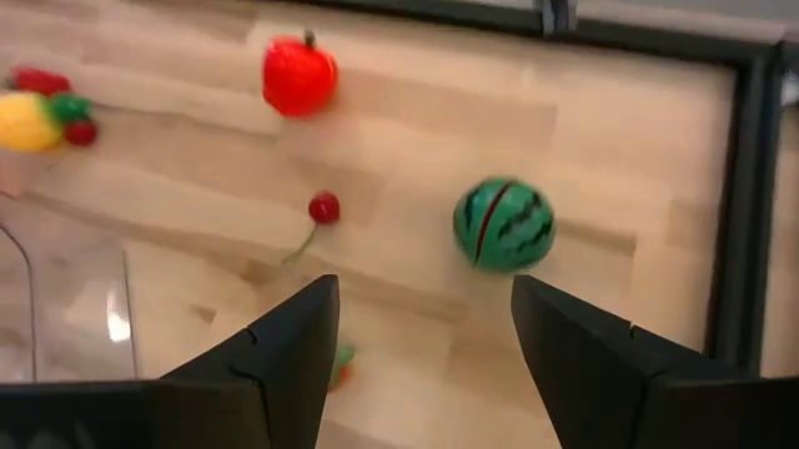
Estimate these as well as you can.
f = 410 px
**Question:** Suppose a light puff of air blows the striped green watermelon seen at [502, 225] slightly toward the camera's left. Do the striped green watermelon seen at [502, 225] and the cherry seen at [322, 207] end up further apart or closer together?
Options: further apart | closer together
**Answer:** closer together

**Question:** If you number the objects in this photo along a horizontal line so that the cherry seen at [322, 207] gets a larger number than the striped green watermelon seen at [502, 225], do you start counting from the right or left?
Options: right | left
**Answer:** right

